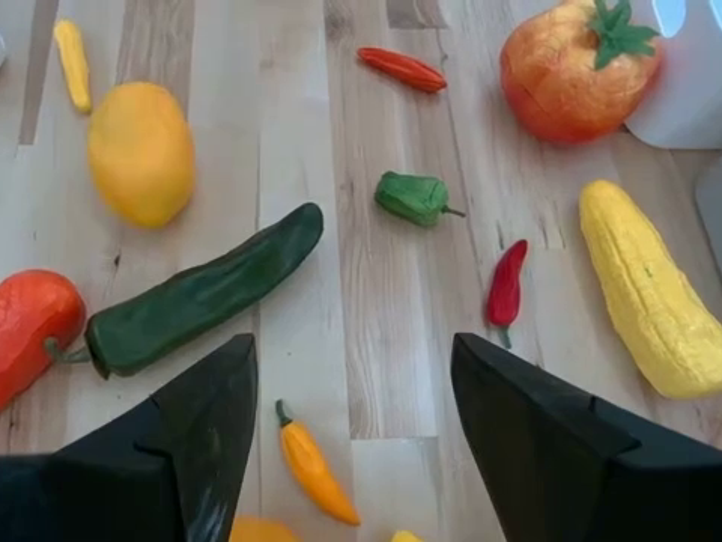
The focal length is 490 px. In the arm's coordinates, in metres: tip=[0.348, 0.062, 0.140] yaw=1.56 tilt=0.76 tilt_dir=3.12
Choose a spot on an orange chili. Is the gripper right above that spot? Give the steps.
Orange chili: pixel (315, 465)
Where the gripper would land: (326, 425)
Offset right in the picture ≈ -0.006 m
Offset up in the picture ≈ -0.019 m
Picture right, in the arm's axes = (cos(yaw), sin(yaw)) = (cos(1.56), sin(1.56)) = (0.011, 1.000)
Picture up, in the arm's axes = (-sin(yaw), cos(yaw)) = (-1.000, 0.011)
Move = offset right × picture right + offset up × picture up = -0.006 × (0.011, 1.000) + (-0.019) × (-1.000, 0.011) = (0.019, -0.006) m
Goal = tip + move = (0.348, 0.062) + (0.019, -0.006) = (0.367, 0.056) m
Distance to move = √(0.019² + (-0.006)²) = 0.01992 m
Lined up (within 0.02 m)? 0.01992 < 0.02, so yes
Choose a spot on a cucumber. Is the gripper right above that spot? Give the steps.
Cucumber: pixel (202, 291)
Where the gripper would land: (326, 425)
Offset right in the picture ≈ -0.060 m
Offset up in the picture ≈ 0.055 m
Picture right, in the arm's axes = (cos(yaw), sin(yaw)) = (cos(1.56), sin(1.56)) = (0.011, 1.000)
Picture up, in the arm's axes = (-sin(yaw), cos(yaw)) = (-1.000, 0.011)
Move = offset right × picture right + offset up × picture up = -0.060 × (0.011, 1.000) + 0.055 × (-1.000, 0.011) = (-0.056, -0.059) m
Goal = tip + move = (0.348, 0.062) + (-0.056, -0.059) = (0.292, 0.003) m
Distance to move = √((-0.056)² + (-0.059)²) = 0.081 m
Lined up (within 0.02 m)? 0.081 ≥ 0.02, so no
